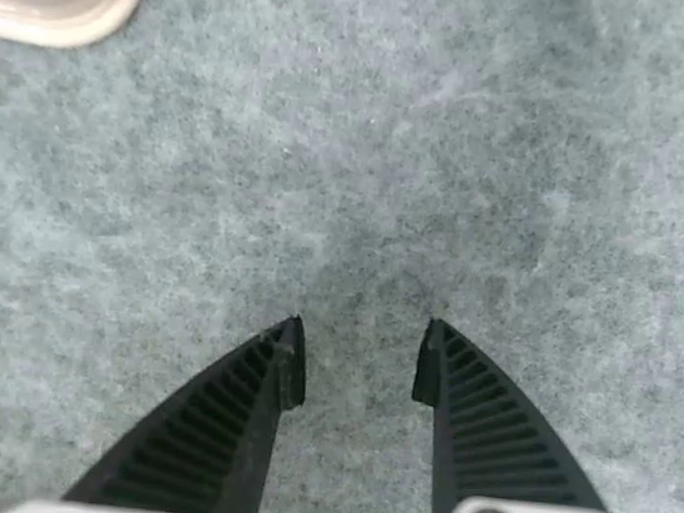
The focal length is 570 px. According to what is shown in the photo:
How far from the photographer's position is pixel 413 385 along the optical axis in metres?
0.127

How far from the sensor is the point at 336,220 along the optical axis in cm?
13.2

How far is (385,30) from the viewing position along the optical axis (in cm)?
13.1

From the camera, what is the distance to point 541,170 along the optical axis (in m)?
0.141

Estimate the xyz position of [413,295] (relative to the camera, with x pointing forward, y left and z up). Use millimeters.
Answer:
(138, -17, -9)

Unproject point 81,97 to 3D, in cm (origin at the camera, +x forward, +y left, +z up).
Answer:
(12.0, 5.6, 3.4)

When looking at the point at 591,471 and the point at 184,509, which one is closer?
the point at 184,509

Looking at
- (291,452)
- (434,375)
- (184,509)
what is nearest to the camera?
(184,509)

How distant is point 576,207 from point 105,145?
0.113 meters

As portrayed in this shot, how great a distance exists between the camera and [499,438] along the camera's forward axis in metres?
0.091

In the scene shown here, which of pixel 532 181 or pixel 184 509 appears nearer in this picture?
pixel 184 509

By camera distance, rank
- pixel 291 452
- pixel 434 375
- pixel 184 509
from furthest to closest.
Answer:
1. pixel 291 452
2. pixel 434 375
3. pixel 184 509

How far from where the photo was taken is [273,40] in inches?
4.98

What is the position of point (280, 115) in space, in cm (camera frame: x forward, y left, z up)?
(12.8, 1.4, 3.2)

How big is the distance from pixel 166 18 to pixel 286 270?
61 millimetres

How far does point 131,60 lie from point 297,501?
0.108 meters

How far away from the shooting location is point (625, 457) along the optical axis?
0.504 ft

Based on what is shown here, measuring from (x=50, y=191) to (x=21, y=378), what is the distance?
0.041 metres

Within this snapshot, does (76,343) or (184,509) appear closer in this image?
(184,509)

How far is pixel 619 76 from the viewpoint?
14.2cm

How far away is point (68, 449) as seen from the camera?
127 millimetres

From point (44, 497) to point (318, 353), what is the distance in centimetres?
6.9

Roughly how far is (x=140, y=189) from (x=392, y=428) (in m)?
0.082
